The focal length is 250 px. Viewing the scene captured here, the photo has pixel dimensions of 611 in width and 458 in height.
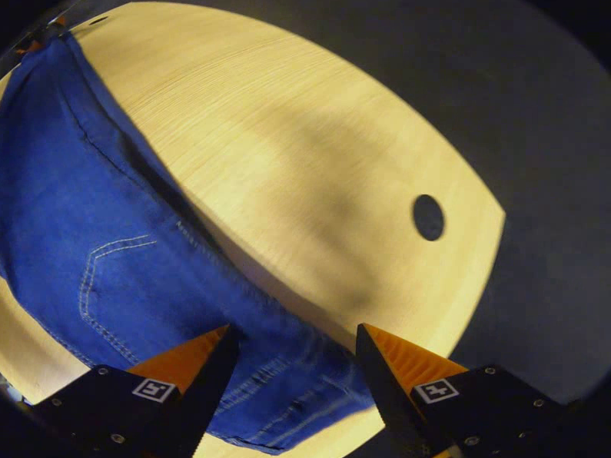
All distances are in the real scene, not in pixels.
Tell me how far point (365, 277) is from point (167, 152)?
0.181 m

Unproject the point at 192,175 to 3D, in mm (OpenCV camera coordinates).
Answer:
(-78, -42, 153)

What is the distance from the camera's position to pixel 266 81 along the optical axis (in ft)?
0.611

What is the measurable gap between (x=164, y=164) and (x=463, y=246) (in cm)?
28.2

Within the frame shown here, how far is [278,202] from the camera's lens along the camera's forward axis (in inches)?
6.60

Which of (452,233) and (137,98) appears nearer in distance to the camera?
(137,98)

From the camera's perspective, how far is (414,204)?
0.674ft

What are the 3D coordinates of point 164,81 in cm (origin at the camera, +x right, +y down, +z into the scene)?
(-12.8, -15.5, 16.0)

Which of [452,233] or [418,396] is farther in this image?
[452,233]

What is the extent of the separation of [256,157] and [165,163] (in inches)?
2.64

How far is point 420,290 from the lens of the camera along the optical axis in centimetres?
19.1

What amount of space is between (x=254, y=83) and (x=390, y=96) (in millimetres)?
148

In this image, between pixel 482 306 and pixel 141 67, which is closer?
pixel 141 67

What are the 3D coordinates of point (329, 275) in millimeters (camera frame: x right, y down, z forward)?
(17, 37, 171)

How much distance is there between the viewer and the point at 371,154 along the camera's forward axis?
201 millimetres

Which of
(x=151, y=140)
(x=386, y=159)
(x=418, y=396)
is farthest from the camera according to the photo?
(x=386, y=159)

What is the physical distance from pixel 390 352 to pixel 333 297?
0.222 feet

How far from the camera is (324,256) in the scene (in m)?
0.171

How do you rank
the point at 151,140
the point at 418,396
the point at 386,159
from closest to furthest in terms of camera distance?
the point at 418,396
the point at 151,140
the point at 386,159

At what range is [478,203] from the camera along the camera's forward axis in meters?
0.238

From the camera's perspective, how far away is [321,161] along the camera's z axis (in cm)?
18.4

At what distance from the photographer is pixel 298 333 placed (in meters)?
0.159

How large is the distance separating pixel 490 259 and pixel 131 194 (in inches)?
14.27
